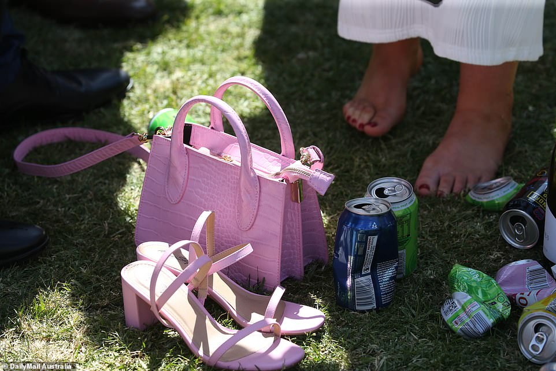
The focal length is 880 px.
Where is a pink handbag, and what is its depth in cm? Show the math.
Location: (219, 187)
Edge pixels: (28, 138), (321, 219)
Apparent size = sqrt((321 - 28)^2 + (219 - 138)^2) = 304 px
Physical size: about 33.3 cm
Depth = focal length * physical size / apparent size = 880 * 33.3 / 304 = 96.4 cm
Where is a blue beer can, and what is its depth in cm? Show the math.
Location: (366, 255)
Edge pixels: (362, 310), (369, 197)
Apparent size = sqrt((369 - 362)^2 + (310 - 197)^2) = 113 px
Physical size: about 11.6 cm
Depth = focal length * physical size / apparent size = 880 * 11.6 / 113 = 90.3 cm
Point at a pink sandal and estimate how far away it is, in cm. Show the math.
Location: (232, 290)
Edge pixels: (145, 242), (313, 330)
Apparent size = sqrt((313 - 145)^2 + (330 - 242)^2) = 190 px
Physical size: about 20.0 cm
Depth = focal length * physical size / apparent size = 880 * 20.0 / 190 = 92.6 cm
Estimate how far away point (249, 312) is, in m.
0.922
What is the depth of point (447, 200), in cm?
110.2
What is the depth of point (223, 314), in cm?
93.6
